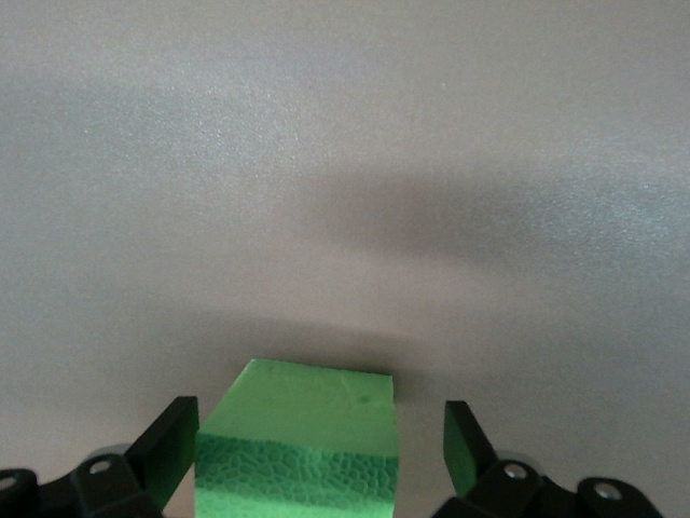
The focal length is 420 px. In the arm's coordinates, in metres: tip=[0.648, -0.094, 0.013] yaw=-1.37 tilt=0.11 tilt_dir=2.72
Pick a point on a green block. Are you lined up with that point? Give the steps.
Green block: at (298, 441)
Going straight down, the gripper lands at: (322, 421)
Error right in the picture ≈ -0.002 m
Error up in the picture ≈ 0.017 m (as if seen from straight overhead; perspective puts the point's pixel below the landing spot)
Picture right, in the arm's axes = (cos(yaw), sin(yaw)) = (cos(-1.37), sin(-1.37)) = (0.199, -0.980)
Picture up, in the arm's axes = (-sin(yaw), cos(yaw)) = (0.980, 0.199)
Move = error right * picture right + error up * picture up = -0.002 * (0.199, -0.980) + 0.017 * (0.980, 0.199) = (0.016, 0.005) m
New position = tip + move = (0.648, -0.094) + (0.016, 0.005) = (0.664, -0.089) m
Length of the move = sqrt(0.016^2 + 0.005^2) = 0.017 m
Lined up (within 0.02 m)? 0.017 < 0.02, so yes
